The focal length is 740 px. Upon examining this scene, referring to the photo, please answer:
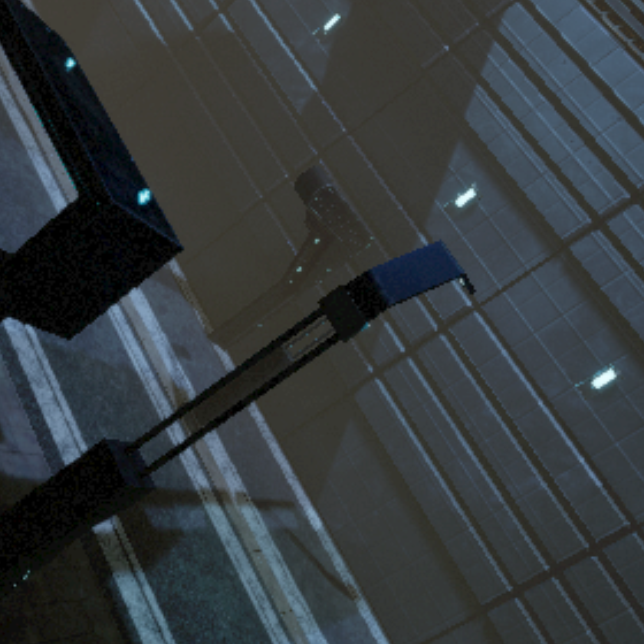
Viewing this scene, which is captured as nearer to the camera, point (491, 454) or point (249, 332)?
point (491, 454)

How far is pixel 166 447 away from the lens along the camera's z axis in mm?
12964

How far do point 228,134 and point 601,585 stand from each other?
49.6 feet

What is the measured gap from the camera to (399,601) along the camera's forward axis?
16946 millimetres

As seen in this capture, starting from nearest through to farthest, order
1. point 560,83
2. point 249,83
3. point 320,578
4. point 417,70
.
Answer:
point 320,578
point 560,83
point 417,70
point 249,83

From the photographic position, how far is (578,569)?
51.7 ft

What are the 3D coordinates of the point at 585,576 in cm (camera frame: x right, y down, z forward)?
(556, 546, 1567)

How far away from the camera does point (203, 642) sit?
9.97 metres

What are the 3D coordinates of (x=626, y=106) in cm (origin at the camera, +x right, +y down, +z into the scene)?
(682, -476, 1798)

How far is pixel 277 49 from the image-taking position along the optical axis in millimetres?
21667

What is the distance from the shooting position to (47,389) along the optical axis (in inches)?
419

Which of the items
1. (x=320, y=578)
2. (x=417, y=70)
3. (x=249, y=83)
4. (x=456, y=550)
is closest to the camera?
(x=320, y=578)

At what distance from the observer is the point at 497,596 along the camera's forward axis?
16.1m

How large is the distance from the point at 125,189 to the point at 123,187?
0.09 ft

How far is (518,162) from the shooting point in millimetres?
18477

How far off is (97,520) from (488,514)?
12.2 meters

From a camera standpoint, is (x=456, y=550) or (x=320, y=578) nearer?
(x=320, y=578)

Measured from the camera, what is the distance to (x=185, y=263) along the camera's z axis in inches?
839

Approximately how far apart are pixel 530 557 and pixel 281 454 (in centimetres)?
637

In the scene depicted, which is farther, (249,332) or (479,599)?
(249,332)

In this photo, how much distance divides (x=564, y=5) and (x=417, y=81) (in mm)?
3743

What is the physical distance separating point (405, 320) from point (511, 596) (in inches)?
271

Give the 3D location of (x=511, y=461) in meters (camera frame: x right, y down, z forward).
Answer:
(4.23, 3.20, 16.76)
